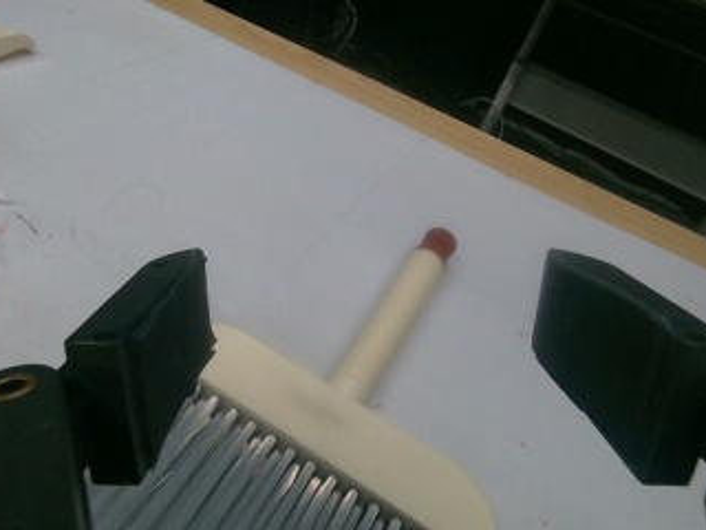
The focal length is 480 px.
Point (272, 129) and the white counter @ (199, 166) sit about 0.080 metres from each other.
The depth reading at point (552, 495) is 0.226 metres.
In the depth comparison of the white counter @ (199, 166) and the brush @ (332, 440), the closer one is the brush.
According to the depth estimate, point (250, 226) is 0.301 metres from the camera.
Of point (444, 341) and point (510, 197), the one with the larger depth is point (510, 197).
